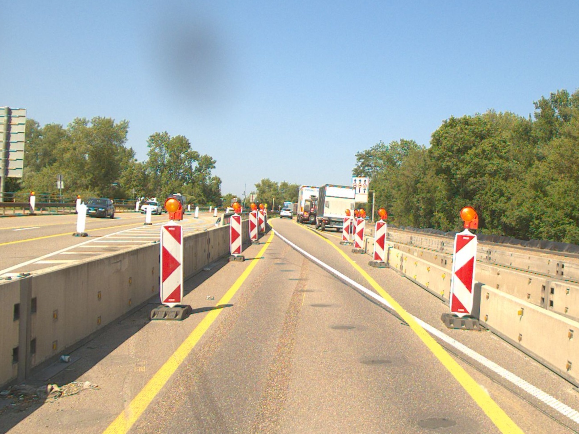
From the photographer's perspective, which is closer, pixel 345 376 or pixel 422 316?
pixel 345 376

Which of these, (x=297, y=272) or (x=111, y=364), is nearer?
(x=111, y=364)

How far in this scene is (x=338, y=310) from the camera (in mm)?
10469

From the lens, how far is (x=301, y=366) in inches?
267

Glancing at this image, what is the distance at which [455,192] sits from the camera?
2625 inches

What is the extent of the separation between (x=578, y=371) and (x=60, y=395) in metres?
4.51

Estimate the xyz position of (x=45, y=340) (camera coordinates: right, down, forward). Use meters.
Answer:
(-2.19, 1.06, 6.62)

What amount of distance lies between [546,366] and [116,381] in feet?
13.6

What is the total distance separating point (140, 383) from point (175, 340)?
179 centimetres

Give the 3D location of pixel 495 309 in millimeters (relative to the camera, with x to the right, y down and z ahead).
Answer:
(2686, 1149, 9326)

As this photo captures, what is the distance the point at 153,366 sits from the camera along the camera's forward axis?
6.90 m

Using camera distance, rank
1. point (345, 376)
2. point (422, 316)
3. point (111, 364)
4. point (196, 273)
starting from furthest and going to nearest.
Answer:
point (196, 273) → point (422, 316) → point (111, 364) → point (345, 376)

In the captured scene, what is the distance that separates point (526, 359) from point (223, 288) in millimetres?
6926

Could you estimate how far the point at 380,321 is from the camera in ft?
31.1

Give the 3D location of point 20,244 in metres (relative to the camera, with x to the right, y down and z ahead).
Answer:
(-8.50, 0.81, 23.33)

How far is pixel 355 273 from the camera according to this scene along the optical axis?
16.6 metres

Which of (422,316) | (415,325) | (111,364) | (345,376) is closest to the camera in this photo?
(345,376)

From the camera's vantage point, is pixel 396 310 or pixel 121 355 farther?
pixel 396 310

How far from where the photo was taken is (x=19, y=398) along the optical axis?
5.69m

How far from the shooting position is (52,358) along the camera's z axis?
6.76 metres

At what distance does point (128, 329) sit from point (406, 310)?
4.01 metres

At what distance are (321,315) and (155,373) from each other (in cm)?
381

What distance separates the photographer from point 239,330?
8.83 meters
